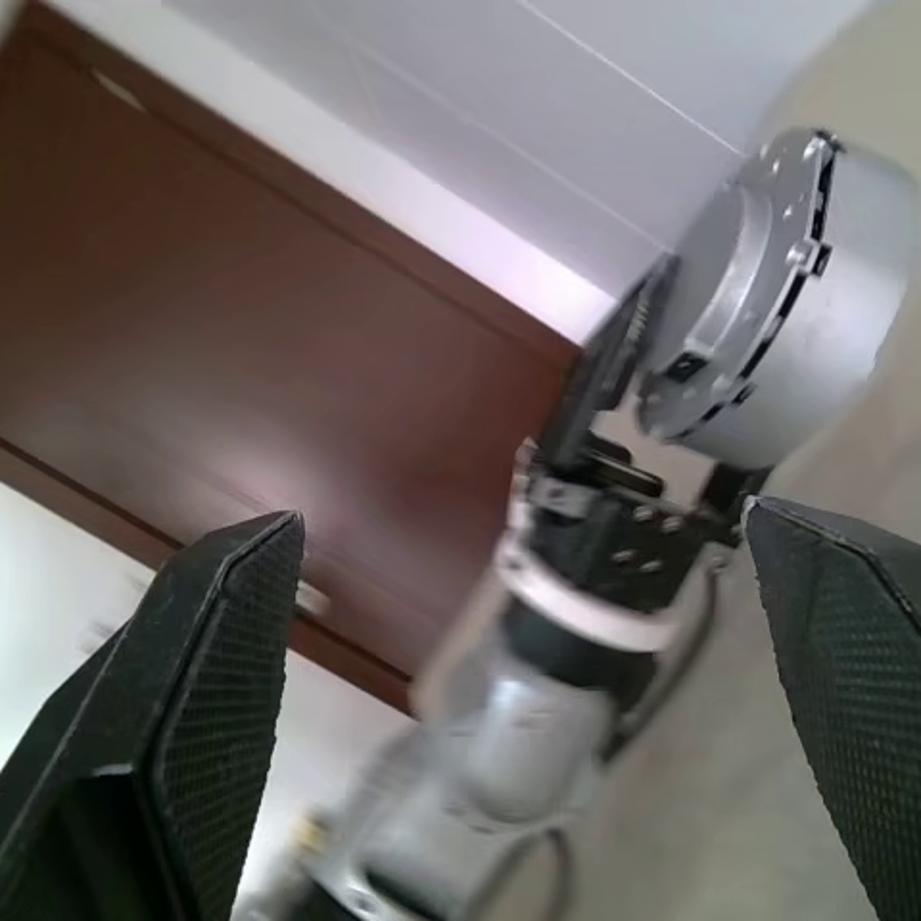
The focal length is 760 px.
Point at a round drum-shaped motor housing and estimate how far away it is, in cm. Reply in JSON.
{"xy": [799, 258], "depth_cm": 16.6}
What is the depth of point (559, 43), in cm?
89.9
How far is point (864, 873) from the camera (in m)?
0.07
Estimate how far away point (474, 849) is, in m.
0.27
